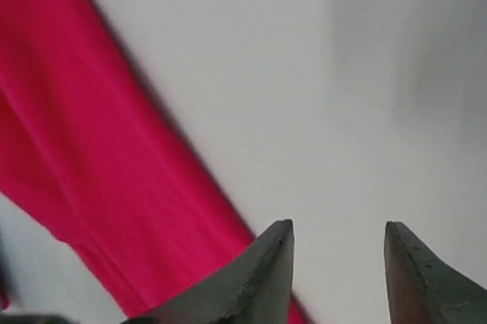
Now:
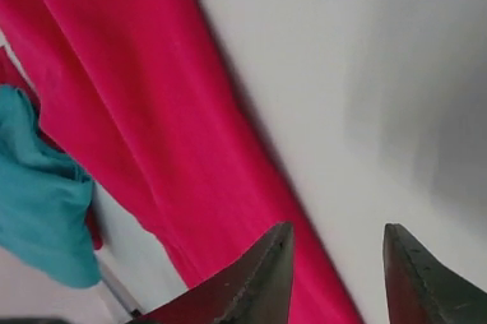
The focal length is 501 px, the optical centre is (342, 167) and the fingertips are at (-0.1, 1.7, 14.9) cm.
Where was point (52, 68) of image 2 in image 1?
out of view
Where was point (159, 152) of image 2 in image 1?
[70, 148]
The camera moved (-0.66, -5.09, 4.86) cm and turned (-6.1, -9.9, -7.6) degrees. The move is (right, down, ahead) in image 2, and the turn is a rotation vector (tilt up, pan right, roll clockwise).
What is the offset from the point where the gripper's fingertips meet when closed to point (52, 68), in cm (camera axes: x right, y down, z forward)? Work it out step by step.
Match in image 1: out of view, so can't triangulate
Estimated depth ≈ 28.9 cm
Right of the camera ≈ -16.9 cm
Down from the camera ≈ -5.8 cm
Offset = (right, down, depth) − fingertips = (-16.9, -5.8, 28.9) − (-0.1, 1.7, 14.9) = (-16.8, -7.5, 14.0) cm
Between the fingers? no
